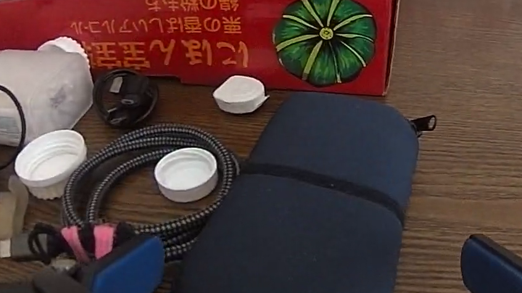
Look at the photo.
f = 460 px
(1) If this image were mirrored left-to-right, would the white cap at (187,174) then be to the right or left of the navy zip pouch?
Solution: right
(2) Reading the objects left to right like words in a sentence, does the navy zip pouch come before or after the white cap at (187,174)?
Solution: after
